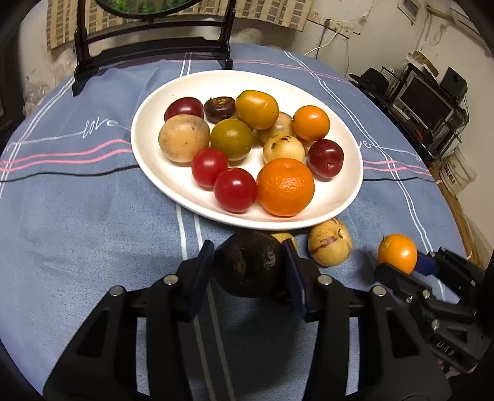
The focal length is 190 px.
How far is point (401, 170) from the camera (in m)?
0.247
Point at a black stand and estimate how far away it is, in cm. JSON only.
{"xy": [141, 49], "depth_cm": 27.4}
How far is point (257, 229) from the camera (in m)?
0.119
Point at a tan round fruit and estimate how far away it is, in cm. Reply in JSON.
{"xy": [330, 241], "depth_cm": 12.7}
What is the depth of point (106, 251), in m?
0.112
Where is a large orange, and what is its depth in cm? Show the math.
Position in the image: (285, 181)
Opposite edges: (257, 187), (314, 187)
Apparent size = 314 - 257 = 57 px
True size ≈ 4.3 cm
Depth = focal length · true size / apparent size = 190 · 4.3 / 57 = 14.3 cm
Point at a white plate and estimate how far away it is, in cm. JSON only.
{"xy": [333, 196], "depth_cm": 16.7}
